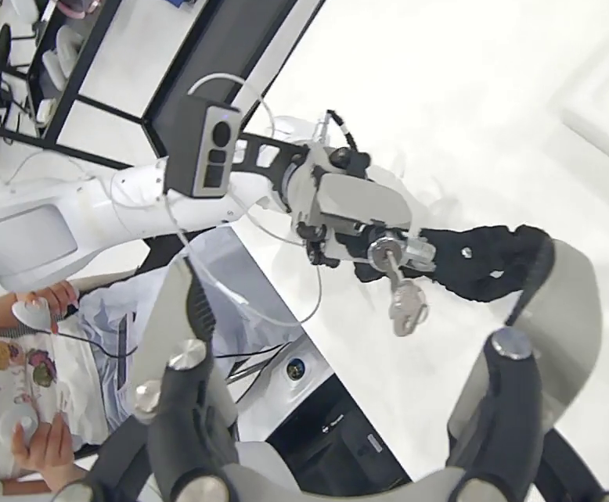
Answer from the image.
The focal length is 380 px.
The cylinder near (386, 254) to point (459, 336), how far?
252mm
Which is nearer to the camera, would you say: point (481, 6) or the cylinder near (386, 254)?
The cylinder near (386, 254)
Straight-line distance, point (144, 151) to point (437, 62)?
2051mm
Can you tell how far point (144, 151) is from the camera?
2178mm
